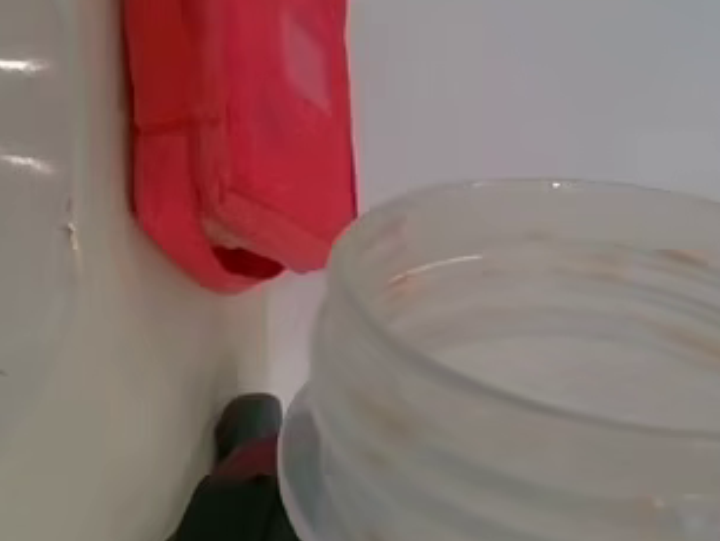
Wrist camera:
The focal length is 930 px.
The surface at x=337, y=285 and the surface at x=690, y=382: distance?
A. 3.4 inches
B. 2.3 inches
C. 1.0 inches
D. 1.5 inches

D

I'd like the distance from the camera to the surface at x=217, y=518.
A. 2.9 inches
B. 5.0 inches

A

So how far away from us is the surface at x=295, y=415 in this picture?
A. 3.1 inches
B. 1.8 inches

A

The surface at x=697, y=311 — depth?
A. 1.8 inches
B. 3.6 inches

B

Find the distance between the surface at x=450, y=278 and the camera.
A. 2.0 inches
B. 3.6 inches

B

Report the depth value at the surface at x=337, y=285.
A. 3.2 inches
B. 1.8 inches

A

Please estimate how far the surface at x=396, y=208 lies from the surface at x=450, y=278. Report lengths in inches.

0.3 inches

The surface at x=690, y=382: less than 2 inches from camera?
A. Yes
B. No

B

